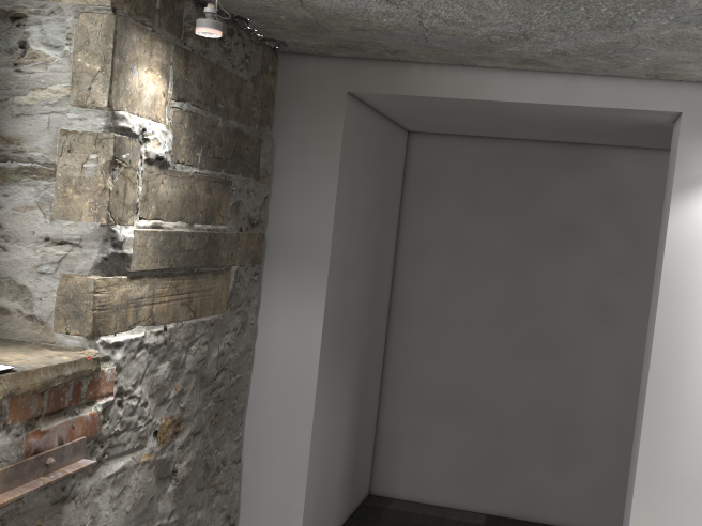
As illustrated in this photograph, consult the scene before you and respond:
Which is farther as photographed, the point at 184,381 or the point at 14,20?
the point at 184,381

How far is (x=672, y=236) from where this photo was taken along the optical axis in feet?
11.6

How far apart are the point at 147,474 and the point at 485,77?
1939mm

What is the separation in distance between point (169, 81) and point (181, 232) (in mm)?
480

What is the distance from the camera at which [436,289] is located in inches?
202

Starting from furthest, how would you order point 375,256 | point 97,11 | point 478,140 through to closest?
point 478,140 → point 375,256 → point 97,11

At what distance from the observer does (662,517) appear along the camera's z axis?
11.7 ft

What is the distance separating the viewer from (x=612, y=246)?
4.90 metres

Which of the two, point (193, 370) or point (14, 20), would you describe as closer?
point (14, 20)

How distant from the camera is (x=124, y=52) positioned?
2.61m

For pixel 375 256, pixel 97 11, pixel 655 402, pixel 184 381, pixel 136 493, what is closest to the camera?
pixel 97 11

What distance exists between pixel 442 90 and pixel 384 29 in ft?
1.97

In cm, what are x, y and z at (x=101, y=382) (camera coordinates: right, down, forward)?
(-69, 33, 265)

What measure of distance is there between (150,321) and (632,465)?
6.68ft

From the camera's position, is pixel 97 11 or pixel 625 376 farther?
pixel 625 376

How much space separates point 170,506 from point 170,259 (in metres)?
0.87

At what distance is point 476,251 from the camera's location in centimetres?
507

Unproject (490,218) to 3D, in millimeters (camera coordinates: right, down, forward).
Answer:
(746, -237, 5053)

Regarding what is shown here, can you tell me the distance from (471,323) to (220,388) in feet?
6.23

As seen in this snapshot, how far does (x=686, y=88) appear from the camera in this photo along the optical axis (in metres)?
3.51

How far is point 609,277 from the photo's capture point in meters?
4.91

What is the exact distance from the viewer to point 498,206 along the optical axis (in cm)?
504

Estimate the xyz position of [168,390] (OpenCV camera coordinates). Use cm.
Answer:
(-60, 42, 313)
